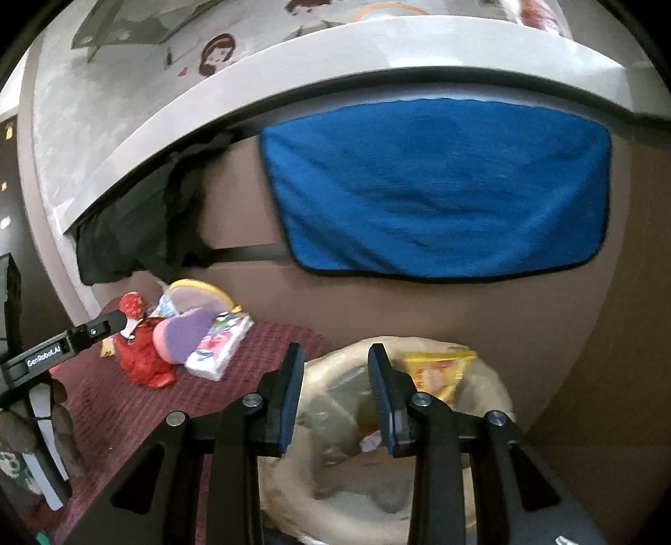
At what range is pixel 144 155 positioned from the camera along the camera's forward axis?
0.828 feet

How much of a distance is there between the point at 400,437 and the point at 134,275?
0.624 metres

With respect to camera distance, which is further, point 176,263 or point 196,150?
point 176,263

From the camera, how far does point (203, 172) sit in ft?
0.877

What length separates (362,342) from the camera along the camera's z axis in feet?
1.000

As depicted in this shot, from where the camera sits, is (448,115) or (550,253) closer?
(448,115)

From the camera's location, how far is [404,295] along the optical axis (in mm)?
282

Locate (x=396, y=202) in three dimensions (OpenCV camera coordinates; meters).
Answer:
(0.056, -0.073, 0.219)

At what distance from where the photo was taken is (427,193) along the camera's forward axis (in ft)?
0.672

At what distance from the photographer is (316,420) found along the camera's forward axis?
23.8 centimetres

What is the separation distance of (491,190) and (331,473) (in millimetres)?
277

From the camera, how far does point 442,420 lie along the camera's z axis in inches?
2.58

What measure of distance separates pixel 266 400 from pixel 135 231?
0.386 m

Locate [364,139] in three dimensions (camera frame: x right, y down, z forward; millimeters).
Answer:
(26, -125, 198)

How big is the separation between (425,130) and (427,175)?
4.0cm

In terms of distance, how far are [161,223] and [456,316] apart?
403 mm

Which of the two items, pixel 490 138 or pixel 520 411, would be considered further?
pixel 520 411

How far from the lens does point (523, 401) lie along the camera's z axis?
1.054ft

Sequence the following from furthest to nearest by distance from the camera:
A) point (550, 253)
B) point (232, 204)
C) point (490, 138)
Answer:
point (232, 204), point (550, 253), point (490, 138)

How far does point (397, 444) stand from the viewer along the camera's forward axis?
0.064 metres

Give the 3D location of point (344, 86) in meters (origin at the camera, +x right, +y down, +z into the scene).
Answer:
(0.009, -0.175, 0.180)

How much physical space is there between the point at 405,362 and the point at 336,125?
245mm

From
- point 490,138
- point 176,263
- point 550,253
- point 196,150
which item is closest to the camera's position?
point 490,138
